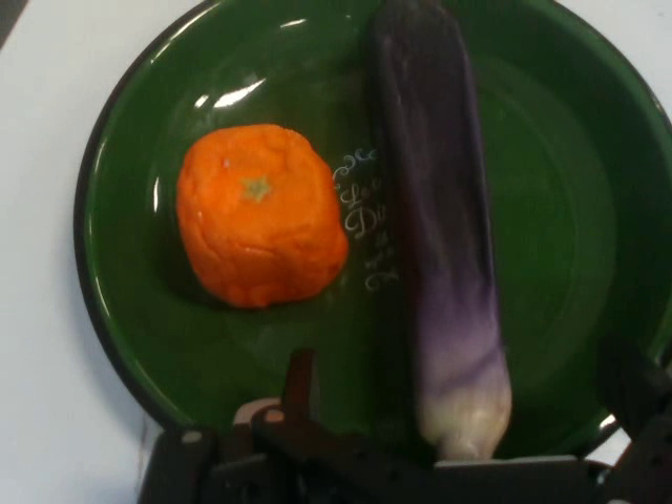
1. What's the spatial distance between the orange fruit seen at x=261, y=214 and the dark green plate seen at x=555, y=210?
~4.8 inches
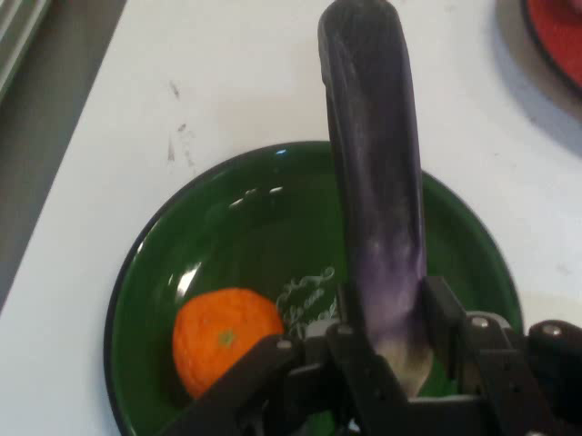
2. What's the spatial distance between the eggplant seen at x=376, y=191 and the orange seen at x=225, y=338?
~5.0 inches
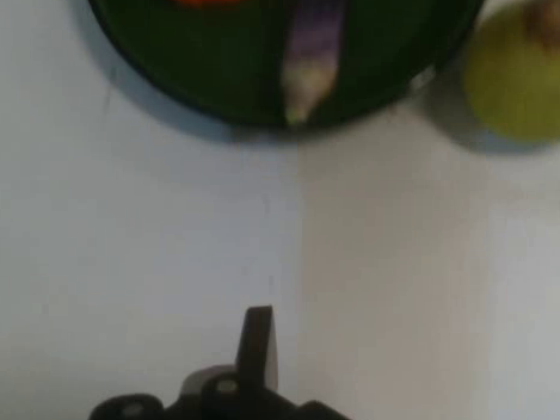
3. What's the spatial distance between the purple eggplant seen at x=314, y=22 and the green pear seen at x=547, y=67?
~4.6 inches
